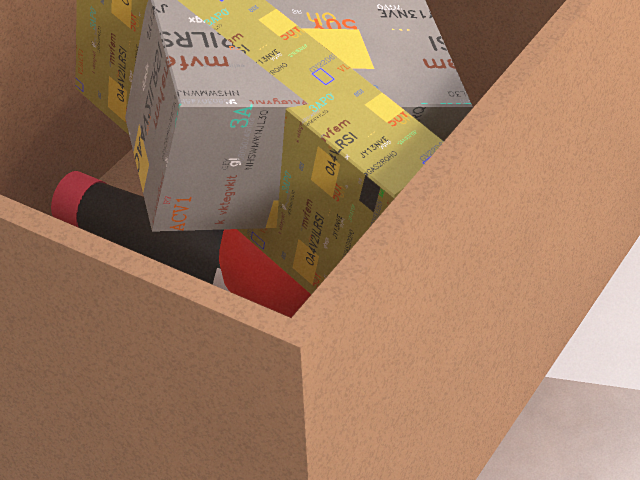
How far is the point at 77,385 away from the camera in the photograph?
56.7 centimetres

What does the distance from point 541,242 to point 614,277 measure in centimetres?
15.3

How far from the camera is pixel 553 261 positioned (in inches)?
27.33

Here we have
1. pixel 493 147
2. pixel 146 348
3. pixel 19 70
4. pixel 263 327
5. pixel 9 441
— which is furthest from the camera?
pixel 19 70

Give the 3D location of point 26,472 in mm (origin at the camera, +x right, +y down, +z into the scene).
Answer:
(-125, 99, 638)

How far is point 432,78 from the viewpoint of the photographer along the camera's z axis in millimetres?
605

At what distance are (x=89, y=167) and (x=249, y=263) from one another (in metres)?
0.23

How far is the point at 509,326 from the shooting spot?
668 mm

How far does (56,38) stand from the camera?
79.3cm

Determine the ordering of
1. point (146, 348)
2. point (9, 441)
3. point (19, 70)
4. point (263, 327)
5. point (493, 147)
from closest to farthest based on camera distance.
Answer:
point (263, 327) < point (146, 348) < point (493, 147) < point (9, 441) < point (19, 70)

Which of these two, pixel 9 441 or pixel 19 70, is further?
pixel 19 70

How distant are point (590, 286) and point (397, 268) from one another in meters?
0.27

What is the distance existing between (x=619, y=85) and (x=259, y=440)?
0.27m

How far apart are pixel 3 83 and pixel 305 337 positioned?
34.9 centimetres

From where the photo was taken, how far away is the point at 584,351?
0.77m

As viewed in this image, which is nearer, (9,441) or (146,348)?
(146,348)

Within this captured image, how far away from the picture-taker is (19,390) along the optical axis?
595mm

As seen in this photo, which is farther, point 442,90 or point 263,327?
point 442,90

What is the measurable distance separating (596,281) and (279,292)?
199 millimetres

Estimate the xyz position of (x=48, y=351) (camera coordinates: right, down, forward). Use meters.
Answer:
(-0.102, 0.042, 0.563)

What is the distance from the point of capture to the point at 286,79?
58.3 centimetres

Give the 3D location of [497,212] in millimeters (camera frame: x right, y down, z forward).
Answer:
(71, -11, 598)

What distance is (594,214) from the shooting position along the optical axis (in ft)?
2.39
